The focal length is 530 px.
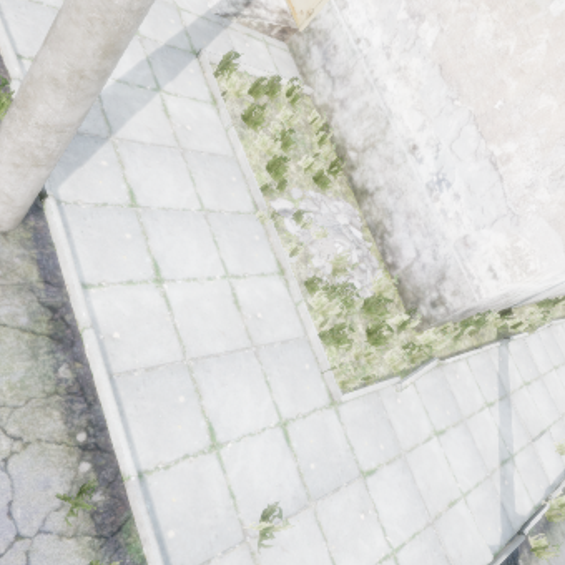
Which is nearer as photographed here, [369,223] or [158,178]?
[158,178]

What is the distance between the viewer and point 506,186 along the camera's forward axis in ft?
26.3

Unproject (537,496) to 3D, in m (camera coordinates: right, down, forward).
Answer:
(4.77, 3.99, 9.42)

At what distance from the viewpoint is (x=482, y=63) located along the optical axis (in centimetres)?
818

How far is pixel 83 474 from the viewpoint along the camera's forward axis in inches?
191

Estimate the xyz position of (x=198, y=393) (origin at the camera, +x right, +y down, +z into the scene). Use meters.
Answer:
(-0.90, 1.23, 5.97)

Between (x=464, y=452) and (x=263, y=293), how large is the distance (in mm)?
4440

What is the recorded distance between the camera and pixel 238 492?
570cm

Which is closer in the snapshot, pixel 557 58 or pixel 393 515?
pixel 393 515

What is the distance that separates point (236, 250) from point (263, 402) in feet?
7.07

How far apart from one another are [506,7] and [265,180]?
451 cm

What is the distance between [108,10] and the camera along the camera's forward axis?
3.62 m

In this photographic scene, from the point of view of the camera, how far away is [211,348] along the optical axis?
6369 millimetres

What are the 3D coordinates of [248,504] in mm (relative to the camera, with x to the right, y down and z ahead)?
(-343, 2385, 5708)

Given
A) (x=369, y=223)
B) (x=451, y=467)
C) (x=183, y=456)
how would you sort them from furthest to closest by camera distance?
(x=369, y=223), (x=451, y=467), (x=183, y=456)

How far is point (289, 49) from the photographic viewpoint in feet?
36.3

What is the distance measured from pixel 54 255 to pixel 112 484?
2.37m

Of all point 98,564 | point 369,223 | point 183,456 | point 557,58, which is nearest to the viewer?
point 98,564

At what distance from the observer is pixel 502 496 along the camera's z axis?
871 cm

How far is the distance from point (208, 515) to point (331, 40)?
8.71 metres

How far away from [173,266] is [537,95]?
5787 mm

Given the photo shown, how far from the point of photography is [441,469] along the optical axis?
800 cm

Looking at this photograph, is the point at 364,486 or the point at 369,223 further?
the point at 369,223
